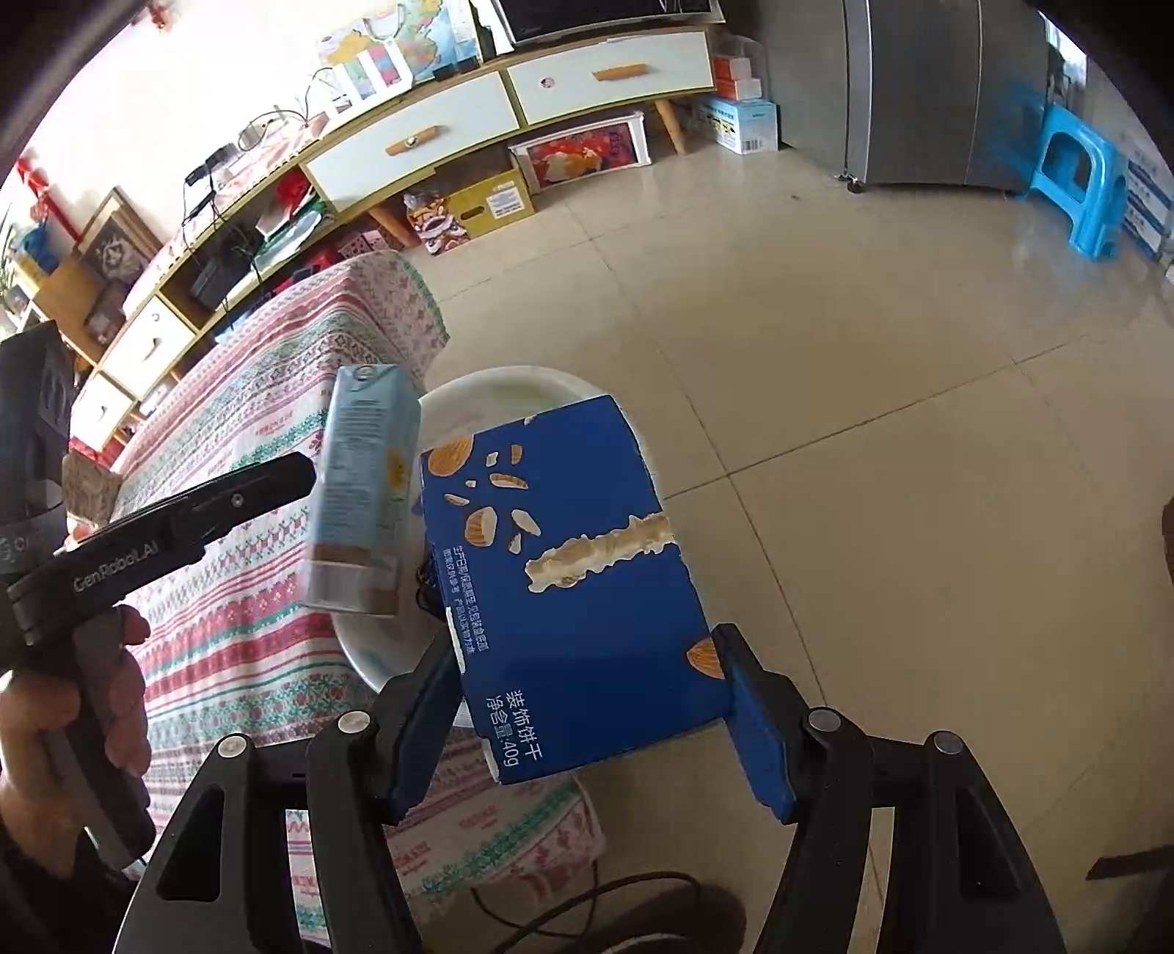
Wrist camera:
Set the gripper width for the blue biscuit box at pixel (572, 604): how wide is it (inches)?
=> 2.2 in.
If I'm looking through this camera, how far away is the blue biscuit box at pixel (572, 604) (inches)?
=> 4.0 in.
